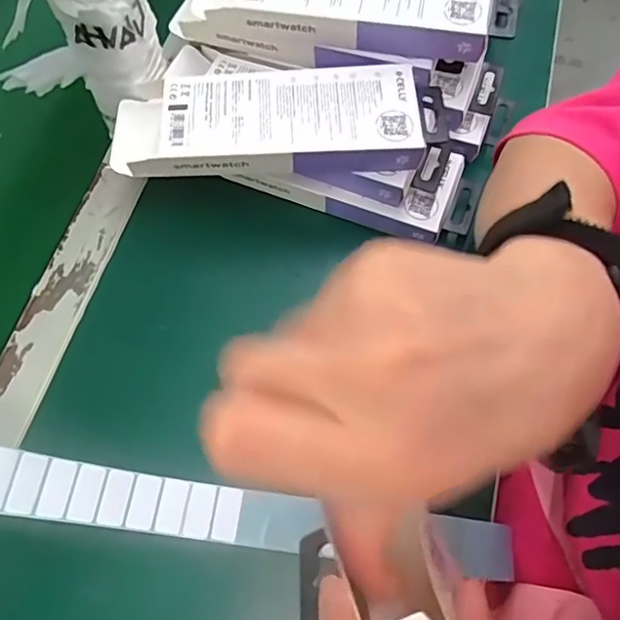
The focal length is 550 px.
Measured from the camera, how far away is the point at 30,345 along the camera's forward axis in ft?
1.269

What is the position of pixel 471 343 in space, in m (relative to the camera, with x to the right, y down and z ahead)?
(0.041, 0.008, 0.140)

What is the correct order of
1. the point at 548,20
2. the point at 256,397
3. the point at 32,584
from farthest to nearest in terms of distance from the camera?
the point at 548,20 > the point at 32,584 > the point at 256,397

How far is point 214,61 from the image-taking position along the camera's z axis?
43.8 cm

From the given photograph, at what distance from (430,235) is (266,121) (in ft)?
0.458

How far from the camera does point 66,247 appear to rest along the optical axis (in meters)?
0.414

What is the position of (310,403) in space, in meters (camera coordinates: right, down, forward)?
(0.000, 0.023, 0.138)

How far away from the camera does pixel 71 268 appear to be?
41.0 cm

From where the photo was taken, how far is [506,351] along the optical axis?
5.66 inches

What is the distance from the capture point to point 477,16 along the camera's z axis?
1.173ft

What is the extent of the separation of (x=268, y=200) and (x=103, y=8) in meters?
0.167

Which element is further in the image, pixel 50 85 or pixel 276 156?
pixel 50 85

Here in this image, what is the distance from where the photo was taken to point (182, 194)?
1.387ft

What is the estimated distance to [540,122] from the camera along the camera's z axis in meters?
0.303

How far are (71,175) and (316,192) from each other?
0.477 m

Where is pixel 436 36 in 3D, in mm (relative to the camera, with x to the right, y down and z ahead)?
(84, -181, 359)

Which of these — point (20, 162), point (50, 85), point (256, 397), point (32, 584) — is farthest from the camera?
point (20, 162)

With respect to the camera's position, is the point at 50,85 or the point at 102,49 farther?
the point at 50,85

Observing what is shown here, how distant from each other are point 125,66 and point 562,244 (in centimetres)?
32.0

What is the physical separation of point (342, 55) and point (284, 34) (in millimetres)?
43

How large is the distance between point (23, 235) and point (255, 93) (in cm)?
54.0

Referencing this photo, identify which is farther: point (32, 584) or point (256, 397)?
point (32, 584)

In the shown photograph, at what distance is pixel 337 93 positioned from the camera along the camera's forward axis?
14.49 inches
